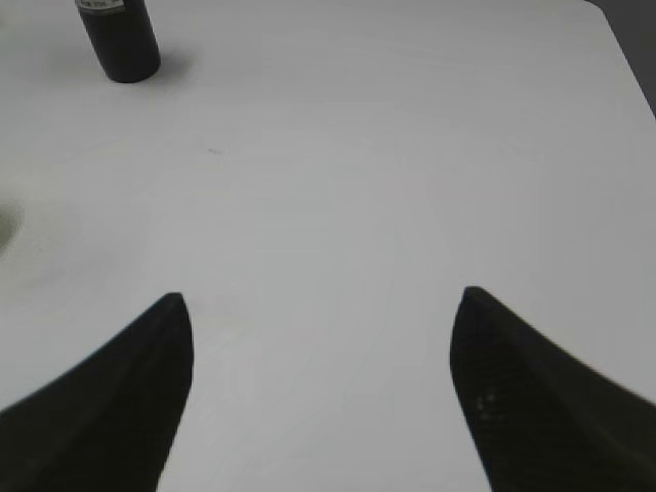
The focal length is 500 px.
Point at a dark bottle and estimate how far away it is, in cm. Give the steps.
Location: (117, 25)
Edges: (93, 45), (151, 27)
Size in pixels = sqrt((151 - 93)^2 + (45 - 27)^2) = 61 px
True size ≈ 5.5 cm
Distance = focal length * true size / size in pixels = 500 * 5.5 / 61 = 45.1 cm
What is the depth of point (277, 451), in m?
0.294
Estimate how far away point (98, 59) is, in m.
0.497
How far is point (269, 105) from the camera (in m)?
0.485
